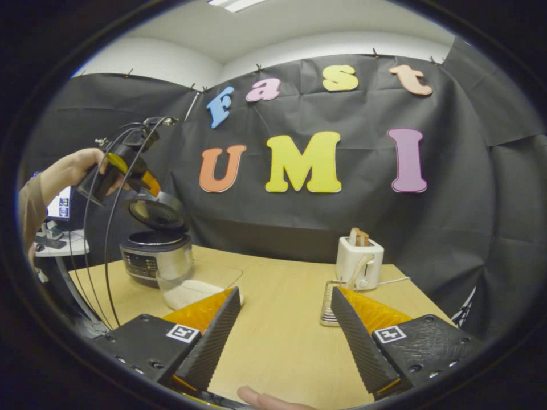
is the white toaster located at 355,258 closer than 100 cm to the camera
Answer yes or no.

yes

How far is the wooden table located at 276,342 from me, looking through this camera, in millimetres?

279 mm

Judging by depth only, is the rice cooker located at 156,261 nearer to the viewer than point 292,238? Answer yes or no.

yes

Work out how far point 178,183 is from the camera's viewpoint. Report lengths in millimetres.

1075 mm

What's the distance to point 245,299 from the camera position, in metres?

0.473 m

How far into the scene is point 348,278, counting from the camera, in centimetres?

51.7 cm

